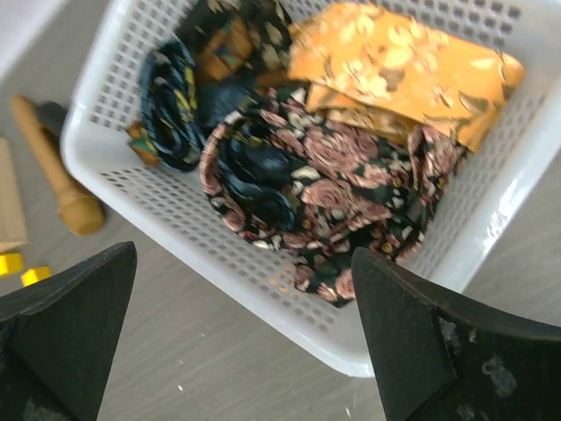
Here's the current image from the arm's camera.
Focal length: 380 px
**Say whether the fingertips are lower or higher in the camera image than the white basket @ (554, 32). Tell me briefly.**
In the camera image, the fingertips appear lower than the white basket @ (554, 32).

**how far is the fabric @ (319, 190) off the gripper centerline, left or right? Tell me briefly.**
Estimate: 5.9 centimetres right.

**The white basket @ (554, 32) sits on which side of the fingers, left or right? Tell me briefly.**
Easy: right.

